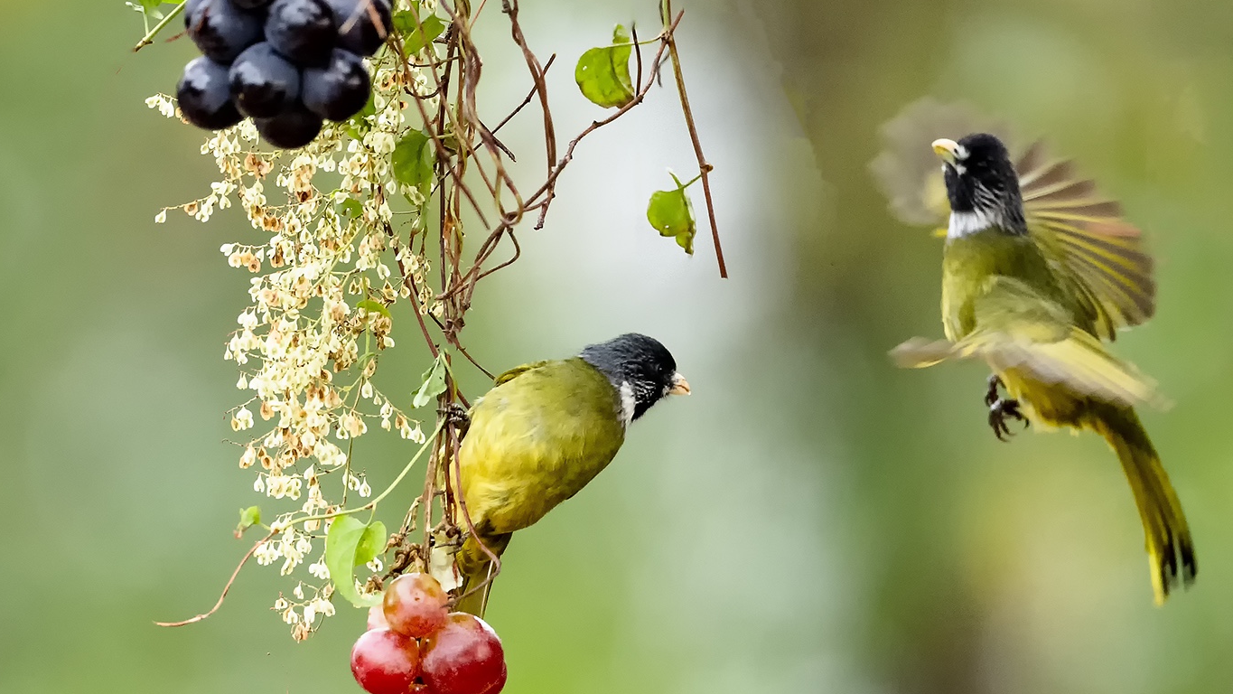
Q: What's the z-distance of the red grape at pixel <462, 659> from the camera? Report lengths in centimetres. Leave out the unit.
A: 57.2
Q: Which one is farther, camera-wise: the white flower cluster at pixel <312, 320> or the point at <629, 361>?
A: point at <629, 361>
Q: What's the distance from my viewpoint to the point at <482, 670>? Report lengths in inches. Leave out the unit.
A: 22.7
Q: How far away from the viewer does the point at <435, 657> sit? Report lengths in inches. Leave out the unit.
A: 22.5
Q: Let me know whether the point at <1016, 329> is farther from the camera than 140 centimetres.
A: nope
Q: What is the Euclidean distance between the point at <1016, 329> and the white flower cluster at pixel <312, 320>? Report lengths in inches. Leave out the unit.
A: 11.9
